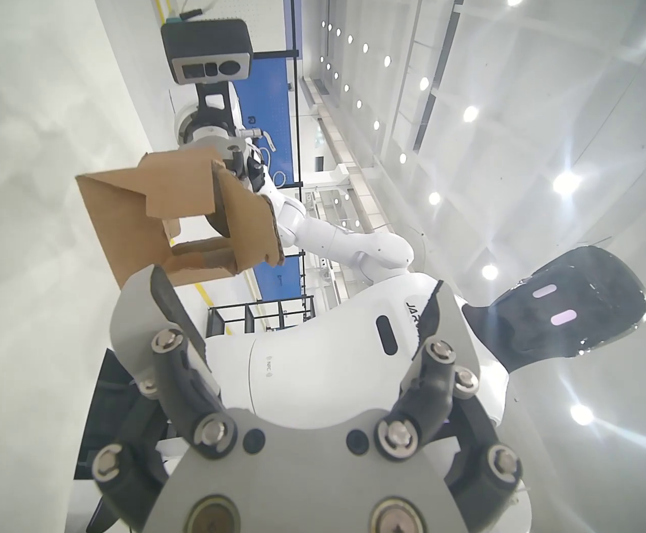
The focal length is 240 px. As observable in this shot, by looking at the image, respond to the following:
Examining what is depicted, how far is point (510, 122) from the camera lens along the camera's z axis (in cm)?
344.7

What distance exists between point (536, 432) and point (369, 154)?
6459 mm

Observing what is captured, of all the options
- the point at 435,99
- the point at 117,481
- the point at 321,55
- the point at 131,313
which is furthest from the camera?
the point at 321,55

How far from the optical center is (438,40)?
3.95 metres

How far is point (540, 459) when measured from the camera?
350.9cm

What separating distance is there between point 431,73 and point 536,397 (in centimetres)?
561.9

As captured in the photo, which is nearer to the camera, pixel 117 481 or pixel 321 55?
pixel 117 481

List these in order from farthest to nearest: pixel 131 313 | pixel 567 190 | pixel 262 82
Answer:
pixel 567 190
pixel 262 82
pixel 131 313

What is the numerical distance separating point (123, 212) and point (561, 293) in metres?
0.58

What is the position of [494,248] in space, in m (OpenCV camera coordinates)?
(2.792, -0.285, 4.017)

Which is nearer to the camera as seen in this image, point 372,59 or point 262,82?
point 262,82

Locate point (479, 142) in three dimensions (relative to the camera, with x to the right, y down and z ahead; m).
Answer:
(2.492, -1.968, 3.899)

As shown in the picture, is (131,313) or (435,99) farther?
(435,99)

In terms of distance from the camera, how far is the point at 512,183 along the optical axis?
364.6 cm

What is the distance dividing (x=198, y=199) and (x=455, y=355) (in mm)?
146

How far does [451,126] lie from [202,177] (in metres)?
5.24

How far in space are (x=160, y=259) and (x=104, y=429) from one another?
76.3 cm

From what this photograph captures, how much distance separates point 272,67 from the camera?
2368 mm

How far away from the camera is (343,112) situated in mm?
6744

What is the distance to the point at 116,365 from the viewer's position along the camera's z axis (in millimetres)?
651

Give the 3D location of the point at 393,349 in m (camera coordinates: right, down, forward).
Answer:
(0.111, 0.132, 0.389)

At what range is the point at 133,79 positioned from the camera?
4.732 ft

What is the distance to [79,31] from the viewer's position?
0.30 m
